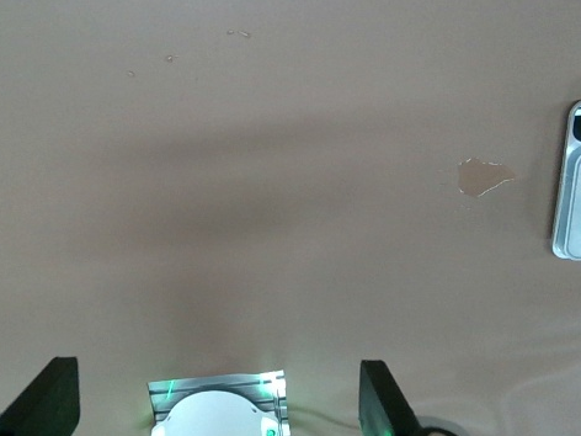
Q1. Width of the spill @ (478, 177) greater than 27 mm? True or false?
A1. true

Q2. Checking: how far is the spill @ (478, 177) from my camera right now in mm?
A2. ~581 mm

